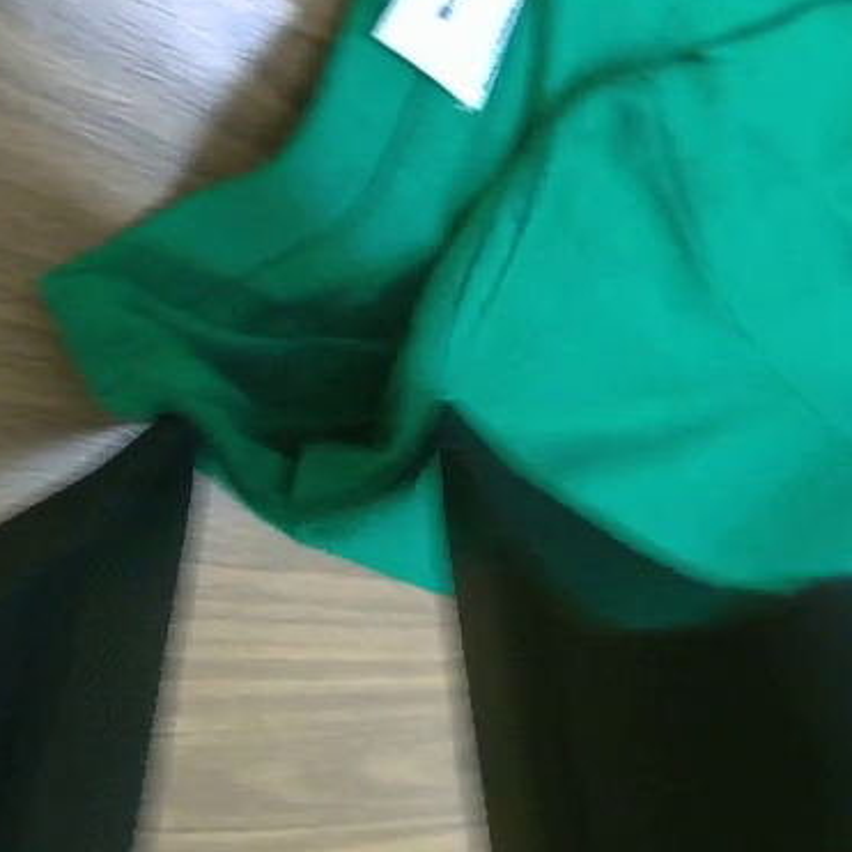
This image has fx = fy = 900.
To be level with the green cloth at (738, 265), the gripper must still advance 57 mm.
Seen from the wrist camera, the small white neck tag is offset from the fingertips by 22 mm right.
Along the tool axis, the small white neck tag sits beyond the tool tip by 44 mm.
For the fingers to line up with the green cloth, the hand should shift 96 mm right.
